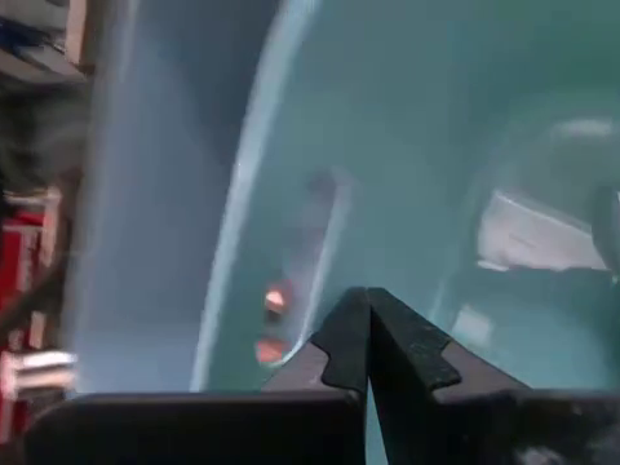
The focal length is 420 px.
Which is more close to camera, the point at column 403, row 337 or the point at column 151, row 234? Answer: The point at column 403, row 337
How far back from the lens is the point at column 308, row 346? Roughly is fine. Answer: 71 millimetres
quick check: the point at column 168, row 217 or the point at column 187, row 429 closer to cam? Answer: The point at column 187, row 429
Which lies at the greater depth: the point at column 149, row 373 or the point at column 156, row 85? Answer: The point at column 149, row 373
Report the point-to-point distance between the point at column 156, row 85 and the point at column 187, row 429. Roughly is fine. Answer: 189 millimetres
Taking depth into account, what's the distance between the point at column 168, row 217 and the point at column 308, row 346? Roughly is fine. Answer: 165 millimetres
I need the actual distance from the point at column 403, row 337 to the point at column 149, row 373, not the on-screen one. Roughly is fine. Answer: 188 millimetres
